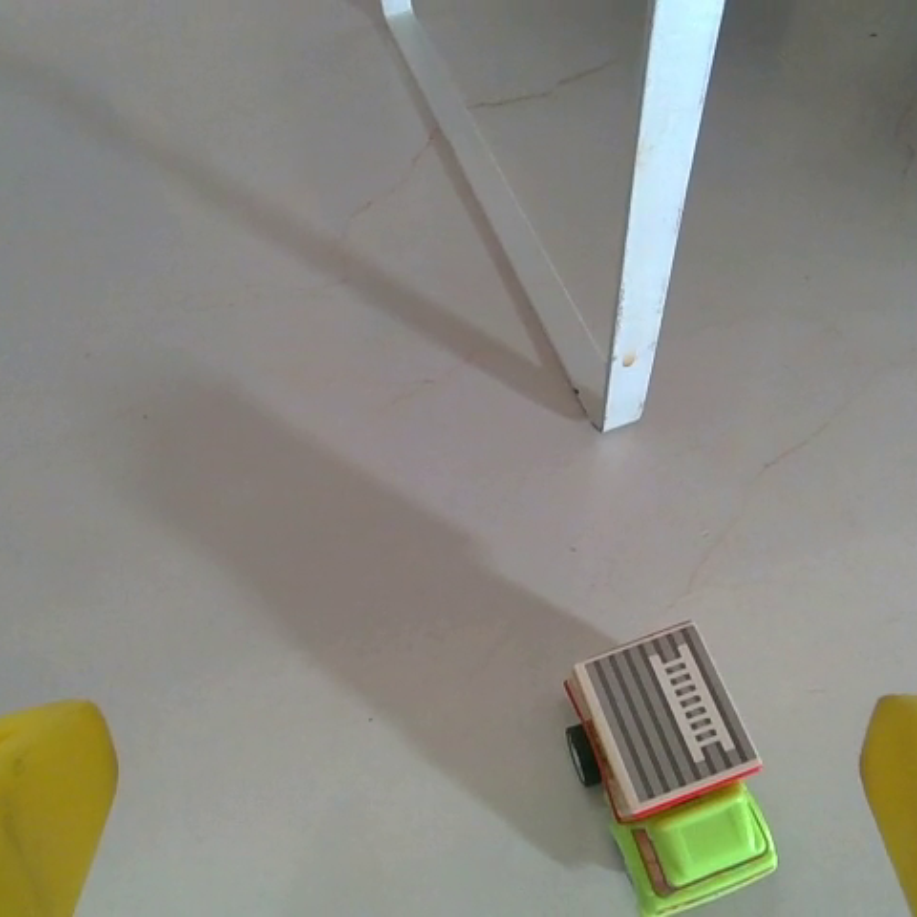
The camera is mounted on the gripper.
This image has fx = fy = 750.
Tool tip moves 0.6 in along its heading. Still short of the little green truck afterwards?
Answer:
Yep.
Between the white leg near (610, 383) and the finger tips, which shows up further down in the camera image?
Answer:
The finger tips.
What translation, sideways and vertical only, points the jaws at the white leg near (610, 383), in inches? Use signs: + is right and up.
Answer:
1.2, 0.4
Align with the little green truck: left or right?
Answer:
right
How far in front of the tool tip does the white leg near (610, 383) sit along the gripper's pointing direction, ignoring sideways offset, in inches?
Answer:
4.0
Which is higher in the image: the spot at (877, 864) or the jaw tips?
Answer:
The jaw tips.
